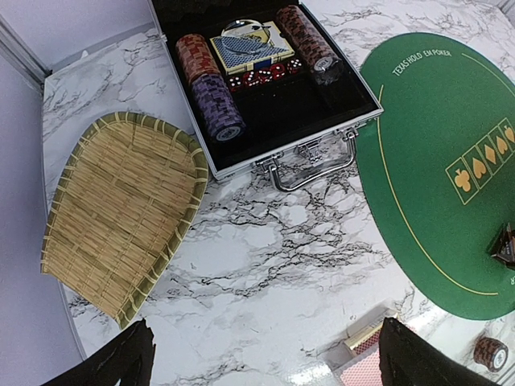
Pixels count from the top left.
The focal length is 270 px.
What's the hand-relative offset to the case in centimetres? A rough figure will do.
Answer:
Right: 3 centimetres, then up: 5 centimetres, then forward: 25 centimetres.
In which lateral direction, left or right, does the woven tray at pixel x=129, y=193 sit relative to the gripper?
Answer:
Left.
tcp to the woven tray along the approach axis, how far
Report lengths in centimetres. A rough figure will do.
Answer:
19 centimetres.
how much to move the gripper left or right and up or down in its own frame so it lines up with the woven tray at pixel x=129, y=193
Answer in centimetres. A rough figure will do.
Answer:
Left: 15 centimetres, then down: 2 centimetres.
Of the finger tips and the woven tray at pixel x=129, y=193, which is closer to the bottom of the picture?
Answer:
The finger tips.
